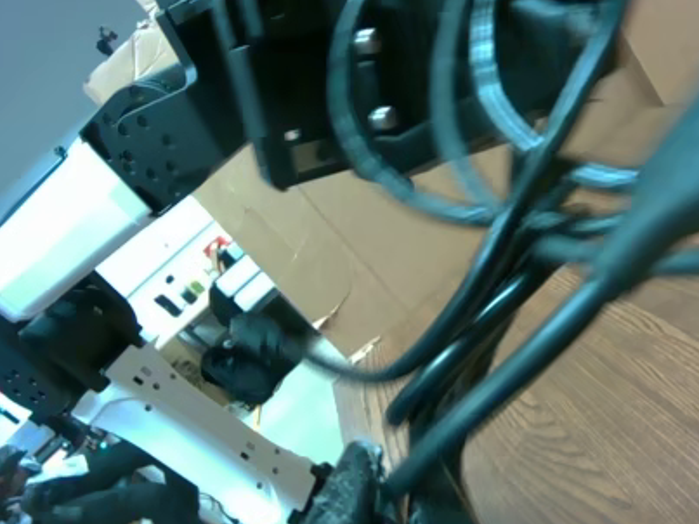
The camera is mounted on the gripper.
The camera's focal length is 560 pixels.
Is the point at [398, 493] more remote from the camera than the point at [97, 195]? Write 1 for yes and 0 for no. 0
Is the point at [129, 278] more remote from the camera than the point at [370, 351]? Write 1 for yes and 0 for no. 1
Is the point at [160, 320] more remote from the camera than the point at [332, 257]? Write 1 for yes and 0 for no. 1
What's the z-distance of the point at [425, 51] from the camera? 14.9 centimetres
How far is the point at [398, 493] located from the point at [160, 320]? 392.0 centimetres
